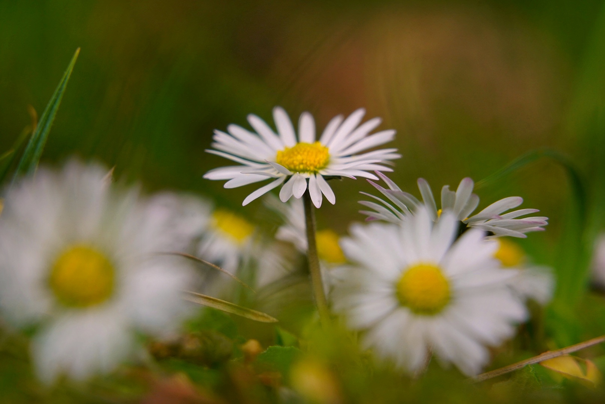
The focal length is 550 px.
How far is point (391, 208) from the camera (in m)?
0.065
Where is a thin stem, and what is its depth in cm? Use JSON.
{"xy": [315, 260], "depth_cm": 6.9}
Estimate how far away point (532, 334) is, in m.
0.089
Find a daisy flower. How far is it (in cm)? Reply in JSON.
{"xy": [426, 293], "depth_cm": 5.3}
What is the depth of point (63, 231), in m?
0.051
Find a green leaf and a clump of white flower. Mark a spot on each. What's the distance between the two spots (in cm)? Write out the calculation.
Green leaf: at (43, 125), depth: about 6.9 cm
Clump of white flower: at (457, 206), depth: about 6.5 cm
Offset in the image plane: about 5.2 cm
Depth offset = 6.9 - 6.5 = 0.4 cm
Total distance = sqrt(offset in the image plane^2 + depth offset^2) = sqrt(5.2^2 + 0.4^2) = 5.2 cm
